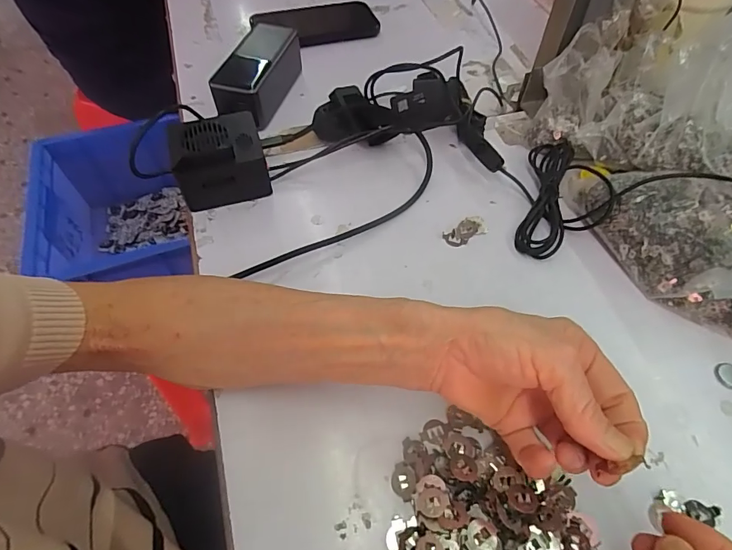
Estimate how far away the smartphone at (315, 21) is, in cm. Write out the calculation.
Edges: (250, 27), (372, 11)
Real span parallel to the image plane: about 16.8 cm
Span in pixels = sqrt((372 - 250)^2 + (27 - 11)^2) = 123 px
Focal length: about 430 px
Depth = focal length * real span / span in pixels = 430 * 16.8 / 123 = 58.7 cm
